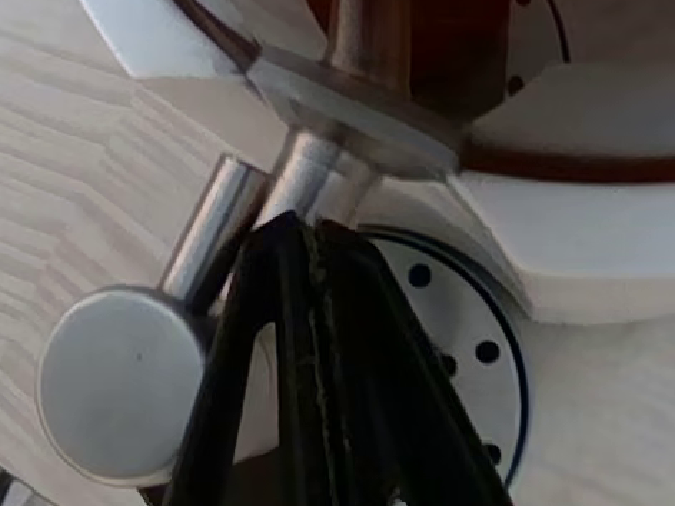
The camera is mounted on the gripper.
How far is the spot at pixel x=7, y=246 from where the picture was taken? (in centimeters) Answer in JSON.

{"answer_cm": 40.6}

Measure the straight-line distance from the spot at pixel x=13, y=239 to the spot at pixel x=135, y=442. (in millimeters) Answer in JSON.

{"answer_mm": 322}

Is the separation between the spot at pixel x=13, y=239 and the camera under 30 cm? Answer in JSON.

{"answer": false}

